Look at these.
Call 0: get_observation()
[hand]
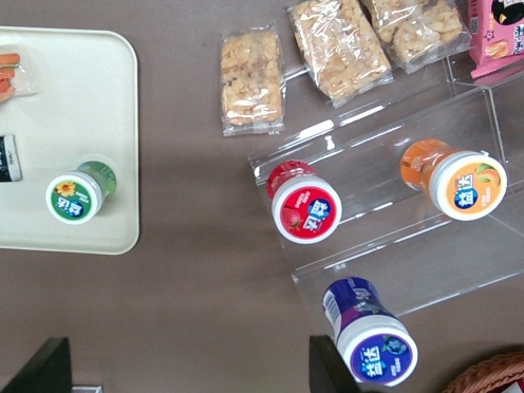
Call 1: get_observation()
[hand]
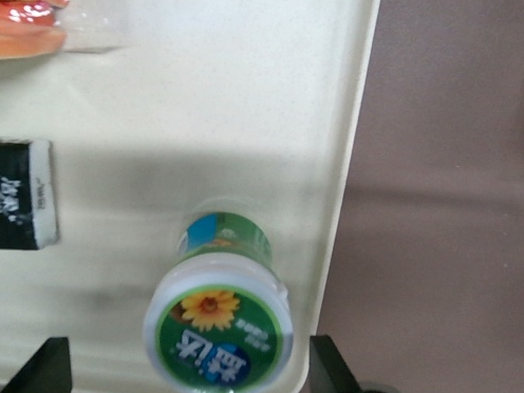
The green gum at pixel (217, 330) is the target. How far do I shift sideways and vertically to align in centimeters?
0.9 cm right; 0.9 cm up
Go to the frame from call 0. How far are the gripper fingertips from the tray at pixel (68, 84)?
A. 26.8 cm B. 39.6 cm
B. 39.6 cm
